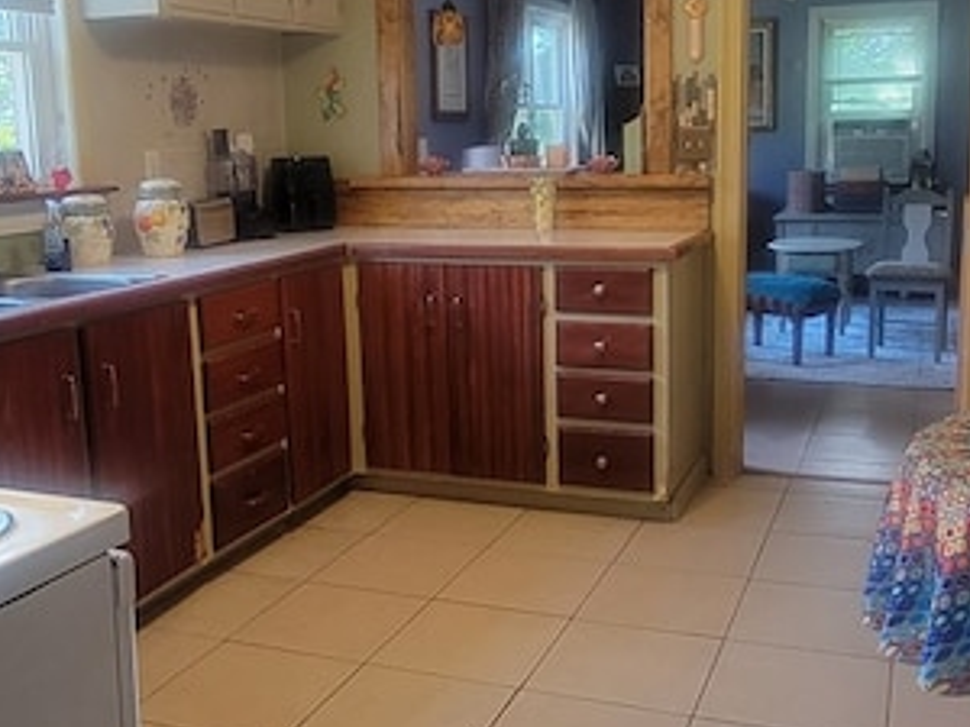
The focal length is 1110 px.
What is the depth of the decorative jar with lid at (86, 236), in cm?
335.5
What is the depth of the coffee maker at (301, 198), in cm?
425.8
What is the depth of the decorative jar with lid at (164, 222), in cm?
356.6
